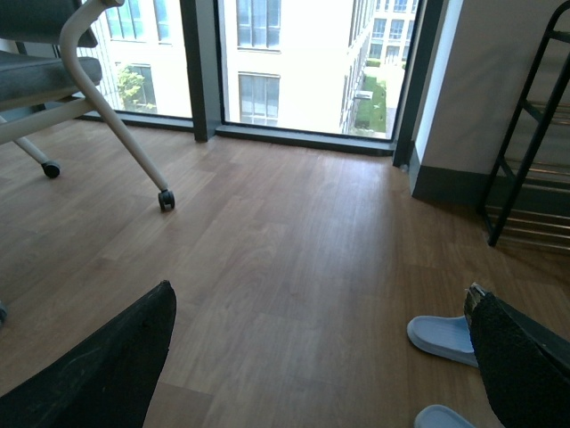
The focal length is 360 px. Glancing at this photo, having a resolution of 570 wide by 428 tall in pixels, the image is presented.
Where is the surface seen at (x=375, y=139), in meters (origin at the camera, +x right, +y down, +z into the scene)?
(0.396, -0.346, 1.548)

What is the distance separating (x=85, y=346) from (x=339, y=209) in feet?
3.416

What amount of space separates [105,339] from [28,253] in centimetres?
102.0

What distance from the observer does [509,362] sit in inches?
3.13

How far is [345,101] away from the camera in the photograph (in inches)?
61.13

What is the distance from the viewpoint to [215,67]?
1.542 meters

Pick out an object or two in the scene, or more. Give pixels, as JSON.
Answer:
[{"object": "slides", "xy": [443, 336]}, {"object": "floor-to-ceiling windows", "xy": [293, 62]}]

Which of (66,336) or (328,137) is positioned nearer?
(66,336)

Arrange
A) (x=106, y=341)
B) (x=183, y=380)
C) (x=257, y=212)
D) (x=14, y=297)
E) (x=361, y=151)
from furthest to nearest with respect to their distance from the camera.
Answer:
(x=361, y=151), (x=257, y=212), (x=14, y=297), (x=183, y=380), (x=106, y=341)

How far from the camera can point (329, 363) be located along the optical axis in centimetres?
63.7

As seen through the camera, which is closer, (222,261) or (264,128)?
(222,261)

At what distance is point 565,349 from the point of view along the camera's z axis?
0.233ft

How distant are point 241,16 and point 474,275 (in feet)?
4.436

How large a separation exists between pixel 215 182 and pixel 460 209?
2.656ft

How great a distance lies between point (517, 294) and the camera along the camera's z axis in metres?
0.785

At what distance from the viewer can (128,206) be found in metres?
1.098

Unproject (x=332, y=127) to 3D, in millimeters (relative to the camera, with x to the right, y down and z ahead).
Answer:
(217, -416, 1609)

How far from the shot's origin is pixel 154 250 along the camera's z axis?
90.4 centimetres
